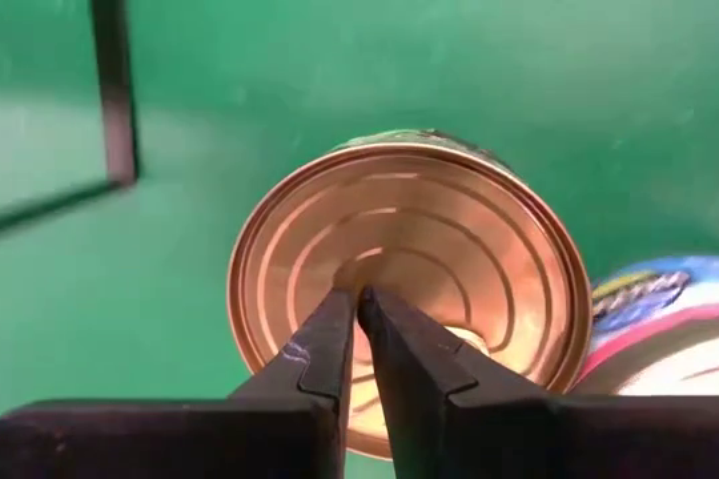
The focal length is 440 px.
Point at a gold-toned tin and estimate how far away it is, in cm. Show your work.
Position in the image: (406, 217)
Endpoints: (236, 243), (582, 266)
Size in pixels = √((582 − 236)² + (266 − 243)²) = 347 px
True size ≈ 9.1 cm
Depth = focal length × true size ÷ size in pixels = 440 × 9.1 ÷ 347 = 11.5 cm
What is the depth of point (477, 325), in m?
0.12
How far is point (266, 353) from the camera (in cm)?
12.7
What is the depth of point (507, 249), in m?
0.11
